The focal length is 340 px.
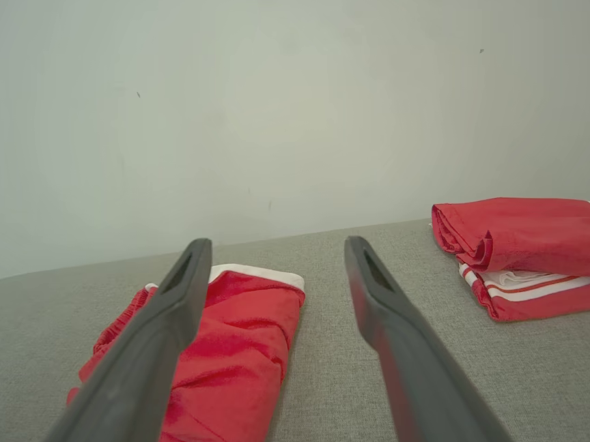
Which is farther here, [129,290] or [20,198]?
[20,198]

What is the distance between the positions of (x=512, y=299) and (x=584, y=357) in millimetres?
61

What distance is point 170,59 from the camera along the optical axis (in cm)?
58.3

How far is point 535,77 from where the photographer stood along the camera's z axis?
0.54m

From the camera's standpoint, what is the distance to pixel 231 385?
20.7 cm

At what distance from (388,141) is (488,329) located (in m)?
0.41

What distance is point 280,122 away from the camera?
60.4 centimetres

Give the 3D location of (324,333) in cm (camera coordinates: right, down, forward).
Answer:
(2.5, 9.6, 28.2)

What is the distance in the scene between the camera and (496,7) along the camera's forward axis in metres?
0.52

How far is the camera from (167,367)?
73 mm

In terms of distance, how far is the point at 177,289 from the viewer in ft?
0.28

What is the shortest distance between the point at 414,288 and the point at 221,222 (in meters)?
0.45

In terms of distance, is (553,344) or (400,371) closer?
(400,371)

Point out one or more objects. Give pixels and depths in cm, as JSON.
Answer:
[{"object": "red jersey", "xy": [563, 241], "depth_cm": 26.5}, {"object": "red shorts", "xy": [242, 336], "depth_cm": 23.8}]

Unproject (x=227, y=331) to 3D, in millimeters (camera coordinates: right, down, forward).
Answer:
(-50, 81, 241)

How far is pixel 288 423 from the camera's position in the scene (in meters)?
0.21

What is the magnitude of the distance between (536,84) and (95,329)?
71.8 centimetres

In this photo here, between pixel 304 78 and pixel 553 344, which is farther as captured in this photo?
pixel 304 78
